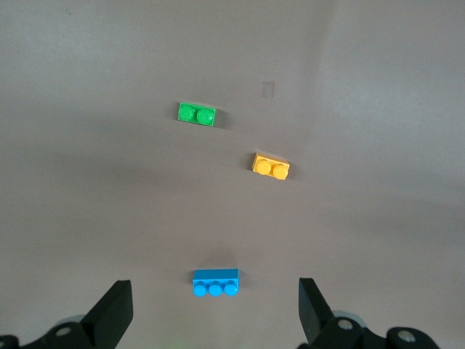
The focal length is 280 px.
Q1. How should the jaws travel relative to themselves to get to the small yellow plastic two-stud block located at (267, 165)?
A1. 6.8 cm to the right; 5.4 cm up; 35.3 cm forward.

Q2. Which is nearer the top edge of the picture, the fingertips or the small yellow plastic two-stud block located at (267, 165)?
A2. The small yellow plastic two-stud block located at (267, 165).

